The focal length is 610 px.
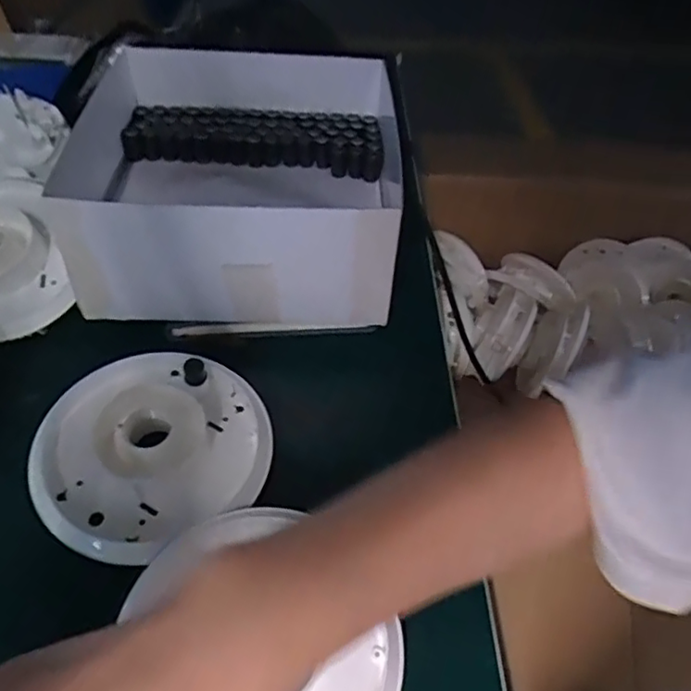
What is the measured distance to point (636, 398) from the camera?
249 millimetres

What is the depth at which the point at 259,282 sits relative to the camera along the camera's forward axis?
370 mm

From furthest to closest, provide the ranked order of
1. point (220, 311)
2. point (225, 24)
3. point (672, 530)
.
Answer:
point (225, 24), point (220, 311), point (672, 530)

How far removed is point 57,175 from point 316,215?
150 mm

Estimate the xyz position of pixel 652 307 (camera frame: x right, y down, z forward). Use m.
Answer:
(0.434, -0.053, 0.861)

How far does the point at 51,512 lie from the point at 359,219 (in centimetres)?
21.9

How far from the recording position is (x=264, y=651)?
17.1 cm

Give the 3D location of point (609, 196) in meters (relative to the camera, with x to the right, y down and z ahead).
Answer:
(0.407, -0.229, 0.940)

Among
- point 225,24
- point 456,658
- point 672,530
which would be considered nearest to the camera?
point 672,530

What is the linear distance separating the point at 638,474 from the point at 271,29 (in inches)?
24.47

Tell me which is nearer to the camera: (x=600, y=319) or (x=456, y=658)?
(x=456, y=658)

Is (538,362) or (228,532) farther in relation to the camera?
(538,362)

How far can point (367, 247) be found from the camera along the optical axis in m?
0.345

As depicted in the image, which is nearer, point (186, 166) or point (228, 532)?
point (228, 532)

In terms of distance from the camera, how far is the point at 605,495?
9.30 inches

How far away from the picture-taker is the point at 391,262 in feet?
1.160

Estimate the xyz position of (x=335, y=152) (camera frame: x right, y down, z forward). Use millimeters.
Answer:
(-8, -150, 474)

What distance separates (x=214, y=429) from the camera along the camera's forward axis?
13.84 inches

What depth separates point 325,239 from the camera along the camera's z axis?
33.9 centimetres

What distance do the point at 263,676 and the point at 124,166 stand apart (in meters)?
0.412

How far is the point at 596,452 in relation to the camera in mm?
242

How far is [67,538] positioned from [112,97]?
317 mm

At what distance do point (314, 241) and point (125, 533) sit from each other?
184mm
